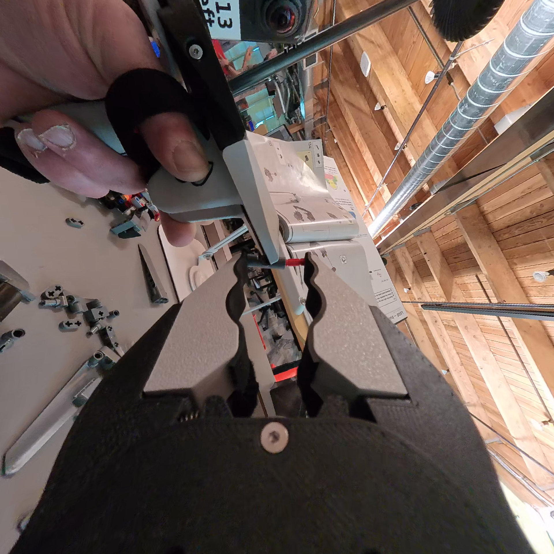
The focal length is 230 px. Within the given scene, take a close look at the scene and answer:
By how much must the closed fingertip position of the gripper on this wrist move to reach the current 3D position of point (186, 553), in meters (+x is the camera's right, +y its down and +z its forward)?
(-0.015, 0.058, -0.116)

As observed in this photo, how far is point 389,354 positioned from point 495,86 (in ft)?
8.240

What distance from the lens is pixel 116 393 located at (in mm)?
61

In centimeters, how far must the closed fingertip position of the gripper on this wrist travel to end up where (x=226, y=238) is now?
31.4

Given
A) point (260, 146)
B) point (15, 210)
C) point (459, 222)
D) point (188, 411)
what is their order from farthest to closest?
point (459, 222)
point (260, 146)
point (15, 210)
point (188, 411)

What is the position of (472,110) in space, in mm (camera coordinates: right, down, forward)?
(1538, -1304, 1826)

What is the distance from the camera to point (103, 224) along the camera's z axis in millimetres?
268

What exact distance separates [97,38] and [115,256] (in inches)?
8.68

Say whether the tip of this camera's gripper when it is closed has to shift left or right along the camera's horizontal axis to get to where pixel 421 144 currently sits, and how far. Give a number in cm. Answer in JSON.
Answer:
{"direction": "right", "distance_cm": 204.0}

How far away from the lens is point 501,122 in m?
2.045

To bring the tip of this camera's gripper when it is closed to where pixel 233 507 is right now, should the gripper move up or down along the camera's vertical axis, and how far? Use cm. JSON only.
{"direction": "down", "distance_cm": 5.5}

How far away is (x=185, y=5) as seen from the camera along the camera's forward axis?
96mm

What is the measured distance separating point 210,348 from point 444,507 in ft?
0.205

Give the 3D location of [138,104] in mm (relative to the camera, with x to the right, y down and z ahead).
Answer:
(-59, -73, 99)

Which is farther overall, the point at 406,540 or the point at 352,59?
the point at 352,59

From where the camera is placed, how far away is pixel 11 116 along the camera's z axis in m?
0.116

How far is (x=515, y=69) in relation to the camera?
4.830ft

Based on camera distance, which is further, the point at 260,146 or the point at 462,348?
the point at 462,348

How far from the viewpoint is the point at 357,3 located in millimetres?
3682

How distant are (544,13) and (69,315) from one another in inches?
93.38

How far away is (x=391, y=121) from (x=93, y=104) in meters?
5.341

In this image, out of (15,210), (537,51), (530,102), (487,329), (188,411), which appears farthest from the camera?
(487,329)

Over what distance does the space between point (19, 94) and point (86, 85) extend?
3.5 cm

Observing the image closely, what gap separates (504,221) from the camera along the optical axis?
2.842m

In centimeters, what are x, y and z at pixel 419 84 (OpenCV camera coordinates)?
(201.8, -273.5, 330.1)

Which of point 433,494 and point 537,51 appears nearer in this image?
point 433,494

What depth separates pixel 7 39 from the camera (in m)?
0.093
